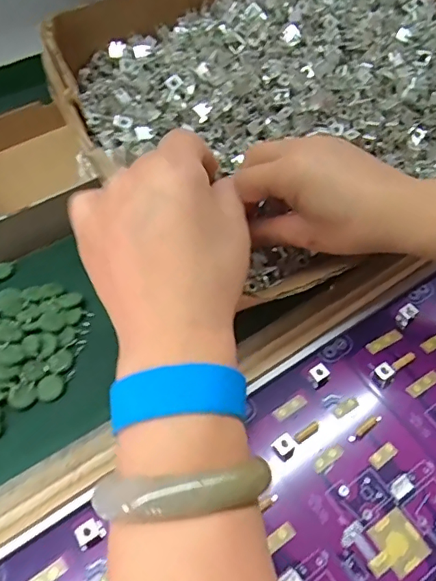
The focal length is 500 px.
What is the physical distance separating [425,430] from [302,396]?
8.1cm

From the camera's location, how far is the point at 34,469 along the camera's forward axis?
312 millimetres

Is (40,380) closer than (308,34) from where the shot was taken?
Yes

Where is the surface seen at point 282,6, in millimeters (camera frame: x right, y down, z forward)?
(55, -244, 411)

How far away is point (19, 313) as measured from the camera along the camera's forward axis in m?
0.370

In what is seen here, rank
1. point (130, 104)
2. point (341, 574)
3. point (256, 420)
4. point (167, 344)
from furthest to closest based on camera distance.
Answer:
point (130, 104), point (256, 420), point (341, 574), point (167, 344)

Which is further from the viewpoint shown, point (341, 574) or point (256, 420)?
point (256, 420)

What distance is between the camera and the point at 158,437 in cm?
19.1

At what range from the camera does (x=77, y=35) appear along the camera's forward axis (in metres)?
0.396

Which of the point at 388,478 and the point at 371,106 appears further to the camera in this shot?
the point at 371,106

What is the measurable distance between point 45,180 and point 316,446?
1.467 ft

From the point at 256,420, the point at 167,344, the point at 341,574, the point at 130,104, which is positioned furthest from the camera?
the point at 130,104

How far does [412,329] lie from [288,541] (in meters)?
0.167

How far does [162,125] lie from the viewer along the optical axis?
14.76 inches

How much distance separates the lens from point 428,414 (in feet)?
1.056

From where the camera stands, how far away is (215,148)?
0.386 metres

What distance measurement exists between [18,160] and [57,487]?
41.2cm

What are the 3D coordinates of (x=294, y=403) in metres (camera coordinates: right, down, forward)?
(0.051, 0.075, 0.335)

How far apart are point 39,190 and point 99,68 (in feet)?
0.769

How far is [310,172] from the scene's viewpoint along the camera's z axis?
28.3 cm

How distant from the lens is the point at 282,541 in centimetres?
29.0

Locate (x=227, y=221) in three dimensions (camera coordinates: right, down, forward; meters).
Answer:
(0.005, -0.034, 0.244)

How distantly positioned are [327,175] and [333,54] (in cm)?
18.0
